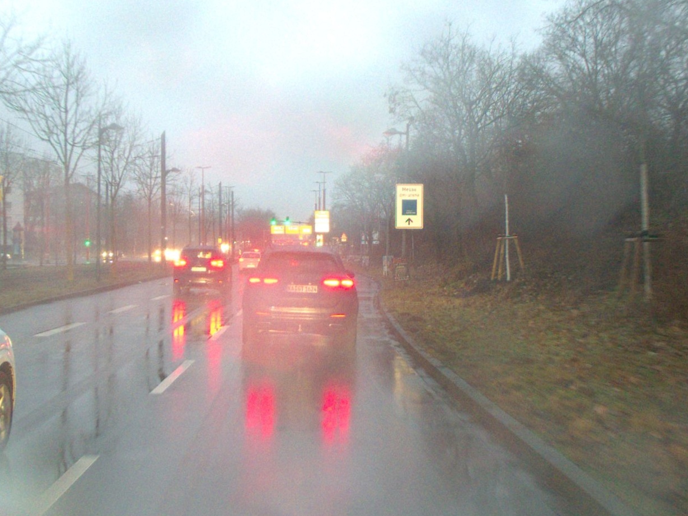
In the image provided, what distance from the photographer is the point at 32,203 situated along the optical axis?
90.4ft

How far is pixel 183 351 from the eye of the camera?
13.6m

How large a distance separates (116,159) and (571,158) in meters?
20.5

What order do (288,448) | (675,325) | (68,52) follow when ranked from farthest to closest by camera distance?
(68,52)
(288,448)
(675,325)

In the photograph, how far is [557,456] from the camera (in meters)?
6.72

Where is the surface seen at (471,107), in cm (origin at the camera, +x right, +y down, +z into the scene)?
(500, -567, 3585)

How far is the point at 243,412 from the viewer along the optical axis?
13.5 meters

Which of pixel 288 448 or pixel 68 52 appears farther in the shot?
pixel 68 52

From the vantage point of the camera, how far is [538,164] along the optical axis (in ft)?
122

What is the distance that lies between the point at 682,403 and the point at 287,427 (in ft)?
20.6

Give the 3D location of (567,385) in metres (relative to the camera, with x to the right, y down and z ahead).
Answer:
(2.44, 1.32, 10.05)

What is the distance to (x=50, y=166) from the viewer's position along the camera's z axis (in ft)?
90.8

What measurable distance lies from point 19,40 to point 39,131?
5.83 meters

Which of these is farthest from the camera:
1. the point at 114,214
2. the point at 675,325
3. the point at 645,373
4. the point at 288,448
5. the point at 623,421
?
the point at 114,214

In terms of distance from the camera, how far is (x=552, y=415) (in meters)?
8.30

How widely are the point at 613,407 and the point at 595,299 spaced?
8.05 m

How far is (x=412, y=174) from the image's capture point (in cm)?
3639

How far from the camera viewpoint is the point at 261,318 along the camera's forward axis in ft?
44.5

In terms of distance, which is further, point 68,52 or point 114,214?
point 114,214

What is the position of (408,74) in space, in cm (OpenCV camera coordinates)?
(255, -691, 3592)

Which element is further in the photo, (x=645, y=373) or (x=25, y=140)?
(x=25, y=140)

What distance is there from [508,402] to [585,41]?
885 centimetres

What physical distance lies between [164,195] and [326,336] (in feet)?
128
